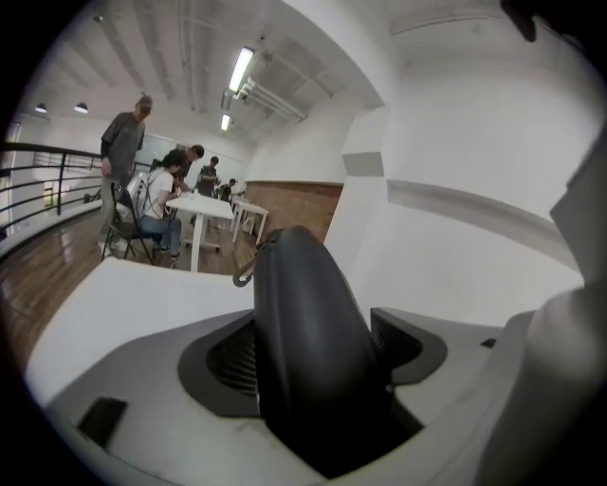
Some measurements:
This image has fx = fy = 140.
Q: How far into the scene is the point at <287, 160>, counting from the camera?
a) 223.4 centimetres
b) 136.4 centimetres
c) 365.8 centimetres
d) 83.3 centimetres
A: a
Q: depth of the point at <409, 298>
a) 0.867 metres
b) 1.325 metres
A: a
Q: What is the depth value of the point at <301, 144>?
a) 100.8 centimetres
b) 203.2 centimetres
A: b
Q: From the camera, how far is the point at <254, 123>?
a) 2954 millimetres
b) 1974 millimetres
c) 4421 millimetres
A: a
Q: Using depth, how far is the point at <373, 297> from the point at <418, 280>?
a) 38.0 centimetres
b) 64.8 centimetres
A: a
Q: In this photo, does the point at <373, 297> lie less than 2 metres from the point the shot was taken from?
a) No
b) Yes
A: b
